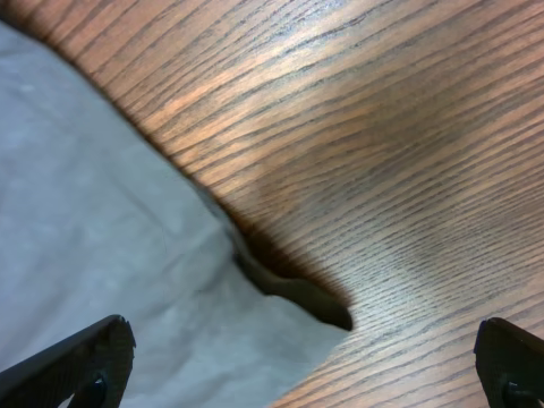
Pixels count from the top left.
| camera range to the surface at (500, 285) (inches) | 7.1 |
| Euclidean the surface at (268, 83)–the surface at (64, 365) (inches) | 5.3 |
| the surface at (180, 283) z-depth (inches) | 8.6 |
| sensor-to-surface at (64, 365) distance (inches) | 2.9 |
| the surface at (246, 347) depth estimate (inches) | 8.9 |
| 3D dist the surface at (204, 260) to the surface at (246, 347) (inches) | 2.5 |
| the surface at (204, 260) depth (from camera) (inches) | 8.3 |
